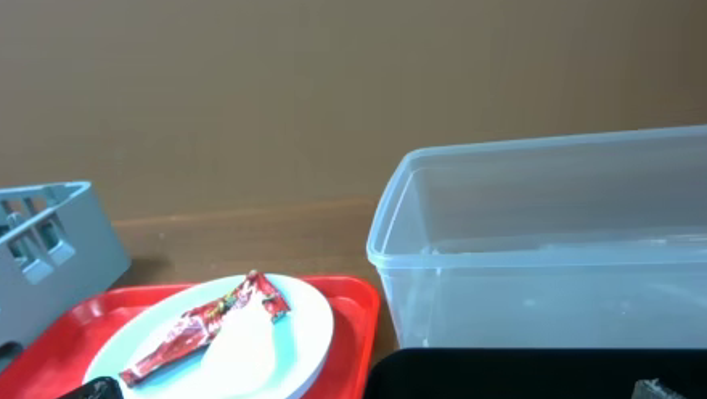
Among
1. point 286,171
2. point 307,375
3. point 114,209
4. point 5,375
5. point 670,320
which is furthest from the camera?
point 114,209

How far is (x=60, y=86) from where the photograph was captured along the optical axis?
26.12 inches

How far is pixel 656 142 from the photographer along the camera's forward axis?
39.7 centimetres

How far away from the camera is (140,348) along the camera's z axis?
426 mm

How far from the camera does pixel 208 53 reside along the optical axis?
0.615 m

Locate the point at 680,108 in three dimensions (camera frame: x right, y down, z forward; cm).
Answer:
(35.3, -9.8, 54.7)

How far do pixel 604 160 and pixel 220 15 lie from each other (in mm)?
431

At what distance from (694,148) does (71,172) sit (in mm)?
721

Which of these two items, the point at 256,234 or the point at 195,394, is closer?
the point at 195,394

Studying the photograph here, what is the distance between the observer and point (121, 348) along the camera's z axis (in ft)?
1.377

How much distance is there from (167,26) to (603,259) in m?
0.536

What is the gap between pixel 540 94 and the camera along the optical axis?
568 mm

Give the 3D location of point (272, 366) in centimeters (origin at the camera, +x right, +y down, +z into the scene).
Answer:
(-5.9, 12.1, 37.9)

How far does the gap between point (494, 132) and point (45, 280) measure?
48.0 cm

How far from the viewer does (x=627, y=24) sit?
0.523 meters

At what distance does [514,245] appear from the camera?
465 millimetres

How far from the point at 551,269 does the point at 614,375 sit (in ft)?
0.249

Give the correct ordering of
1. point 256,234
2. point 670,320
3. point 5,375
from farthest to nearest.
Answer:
point 256,234
point 5,375
point 670,320

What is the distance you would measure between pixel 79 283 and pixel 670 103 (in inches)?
25.14

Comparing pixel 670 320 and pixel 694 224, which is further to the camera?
pixel 694 224

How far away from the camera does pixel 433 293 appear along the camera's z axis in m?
0.307

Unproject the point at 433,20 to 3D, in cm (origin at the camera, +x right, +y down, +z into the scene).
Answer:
(8.5, -19.1, 55.7)
